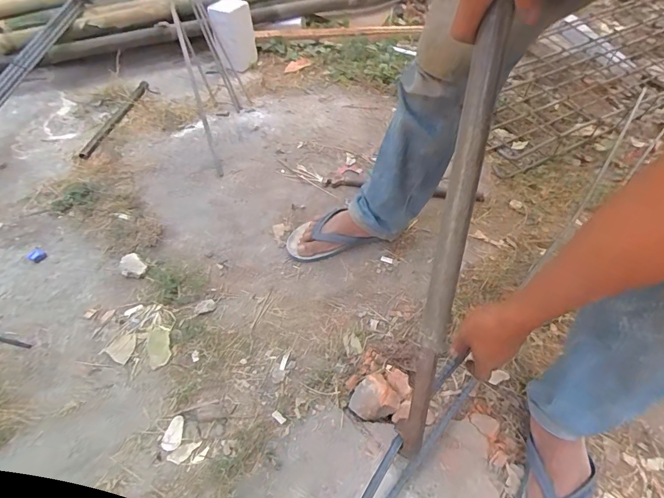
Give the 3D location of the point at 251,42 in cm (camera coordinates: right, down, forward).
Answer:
(-27.0, -70.2, 138.5)

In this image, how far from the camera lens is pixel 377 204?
0.773 metres

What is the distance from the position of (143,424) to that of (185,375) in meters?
0.093

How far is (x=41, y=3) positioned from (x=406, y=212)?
1375mm

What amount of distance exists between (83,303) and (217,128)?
62.4 centimetres

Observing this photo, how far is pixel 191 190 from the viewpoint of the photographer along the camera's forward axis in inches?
39.57

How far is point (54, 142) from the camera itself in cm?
114.7

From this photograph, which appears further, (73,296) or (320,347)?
(73,296)

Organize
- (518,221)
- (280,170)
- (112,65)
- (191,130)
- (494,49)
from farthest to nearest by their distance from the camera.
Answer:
1. (112,65)
2. (191,130)
3. (280,170)
4. (518,221)
5. (494,49)

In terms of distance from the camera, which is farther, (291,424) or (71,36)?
(71,36)

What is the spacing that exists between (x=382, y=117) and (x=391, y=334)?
0.729 metres

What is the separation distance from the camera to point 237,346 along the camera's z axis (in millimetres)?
738

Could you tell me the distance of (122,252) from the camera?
0.885 metres

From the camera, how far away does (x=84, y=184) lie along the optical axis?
103.6cm

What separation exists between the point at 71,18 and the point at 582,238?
5.047ft

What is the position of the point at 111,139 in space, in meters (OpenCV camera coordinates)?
(-0.612, -0.303, 1.152)

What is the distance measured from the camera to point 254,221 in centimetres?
93.8

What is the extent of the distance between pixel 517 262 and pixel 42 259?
1.006m

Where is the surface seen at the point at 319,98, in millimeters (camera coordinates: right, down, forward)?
(-36, -483, 1291)

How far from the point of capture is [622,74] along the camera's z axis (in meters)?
1.309

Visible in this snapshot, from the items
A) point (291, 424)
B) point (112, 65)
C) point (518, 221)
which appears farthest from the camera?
point (112, 65)

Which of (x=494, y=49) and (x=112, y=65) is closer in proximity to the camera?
(x=494, y=49)

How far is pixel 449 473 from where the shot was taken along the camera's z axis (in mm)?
592
